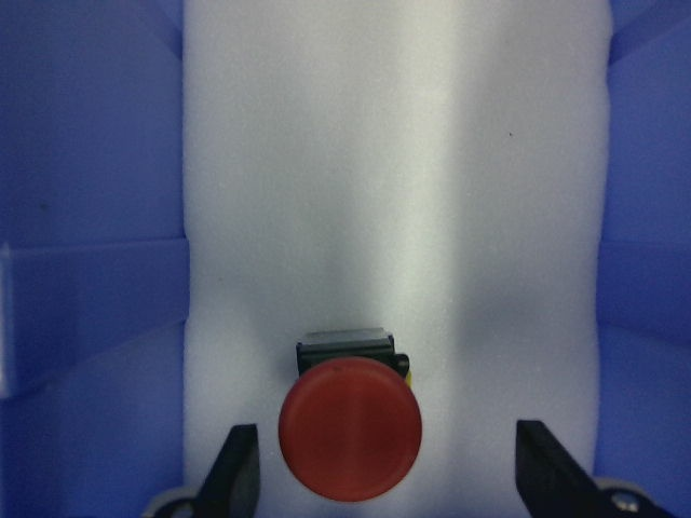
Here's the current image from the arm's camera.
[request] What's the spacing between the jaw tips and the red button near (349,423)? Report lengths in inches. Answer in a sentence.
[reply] The red button near (349,423) is 1.0 inches away.
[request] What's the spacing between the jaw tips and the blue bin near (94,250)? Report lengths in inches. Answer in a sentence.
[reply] The blue bin near (94,250) is 4.0 inches away.
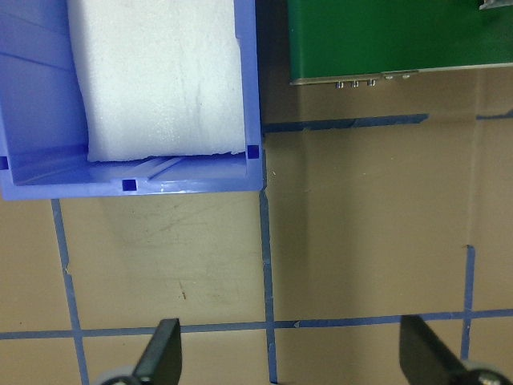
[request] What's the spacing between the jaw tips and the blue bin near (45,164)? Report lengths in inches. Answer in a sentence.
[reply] The blue bin near (45,164) is 10.6 inches away.
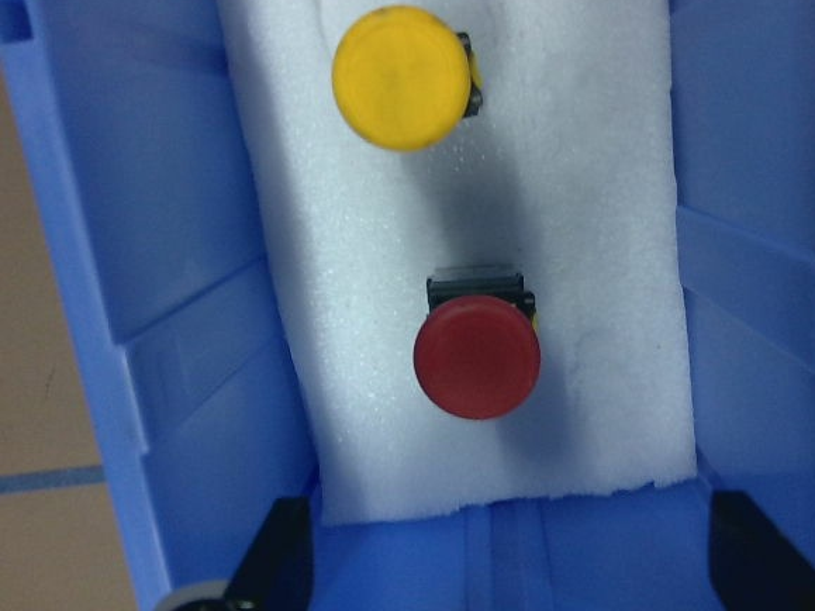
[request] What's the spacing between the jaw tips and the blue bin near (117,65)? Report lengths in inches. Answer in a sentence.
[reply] The blue bin near (117,65) is 6.3 inches away.
